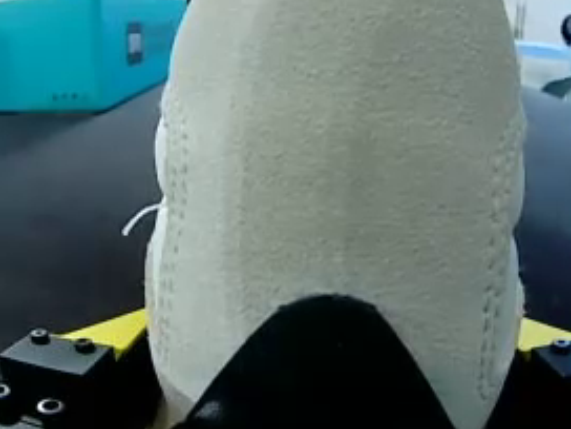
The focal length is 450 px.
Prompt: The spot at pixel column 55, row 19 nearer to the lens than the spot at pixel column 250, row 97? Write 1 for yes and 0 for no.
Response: 0

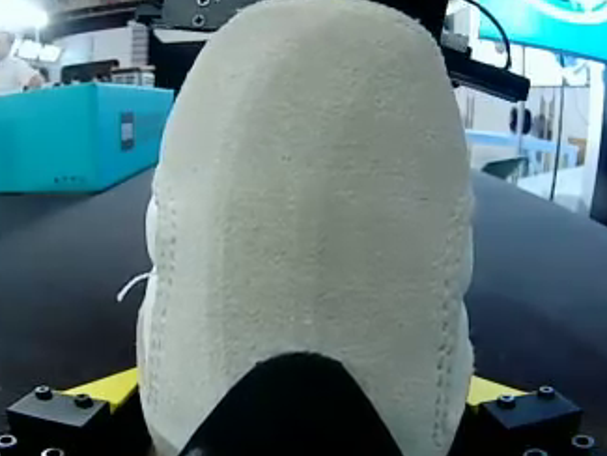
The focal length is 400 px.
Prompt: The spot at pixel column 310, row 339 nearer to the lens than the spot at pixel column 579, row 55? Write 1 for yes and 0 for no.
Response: 1

